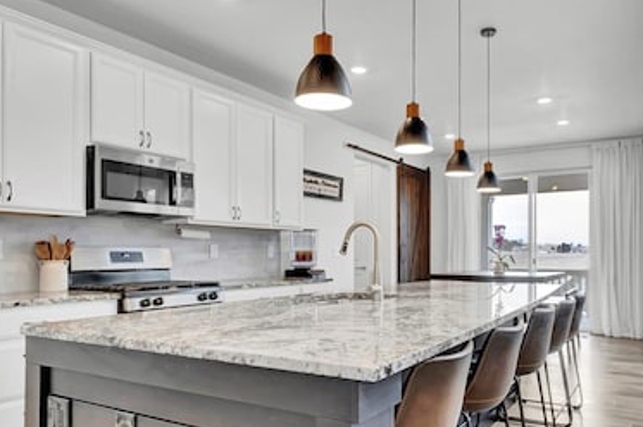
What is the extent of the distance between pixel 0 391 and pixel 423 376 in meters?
2.24

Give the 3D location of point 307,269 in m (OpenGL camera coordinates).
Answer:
(-0.11, -0.54, -4.98)

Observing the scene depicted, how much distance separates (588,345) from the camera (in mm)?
5629

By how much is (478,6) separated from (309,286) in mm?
2748

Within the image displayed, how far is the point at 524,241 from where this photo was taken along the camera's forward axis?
711 centimetres

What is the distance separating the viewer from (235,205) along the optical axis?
4.26 meters

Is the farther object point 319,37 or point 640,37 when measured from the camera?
point 640,37

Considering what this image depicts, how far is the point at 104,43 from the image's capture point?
11.7 feet

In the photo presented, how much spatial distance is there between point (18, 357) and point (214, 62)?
2.55 m

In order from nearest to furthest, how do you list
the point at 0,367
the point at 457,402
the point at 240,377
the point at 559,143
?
the point at 240,377 → the point at 457,402 → the point at 0,367 → the point at 559,143

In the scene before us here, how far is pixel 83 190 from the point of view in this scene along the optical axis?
10.8 feet

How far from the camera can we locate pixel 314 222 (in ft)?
17.7

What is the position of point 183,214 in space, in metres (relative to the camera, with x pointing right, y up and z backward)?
(-0.94, -0.01, -3.79)

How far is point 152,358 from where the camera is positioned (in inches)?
53.6

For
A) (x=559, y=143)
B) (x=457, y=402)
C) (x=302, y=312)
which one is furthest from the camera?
(x=559, y=143)

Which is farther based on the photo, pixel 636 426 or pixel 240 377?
pixel 636 426

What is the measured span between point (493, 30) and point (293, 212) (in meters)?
2.35

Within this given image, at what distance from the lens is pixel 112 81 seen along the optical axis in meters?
3.46

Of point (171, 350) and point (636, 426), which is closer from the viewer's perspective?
point (171, 350)

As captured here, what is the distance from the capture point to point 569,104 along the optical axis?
496 centimetres

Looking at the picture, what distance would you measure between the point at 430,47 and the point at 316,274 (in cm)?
237

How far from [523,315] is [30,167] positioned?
8.82ft

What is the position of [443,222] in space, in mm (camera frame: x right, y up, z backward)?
(1889, -146, -7727)
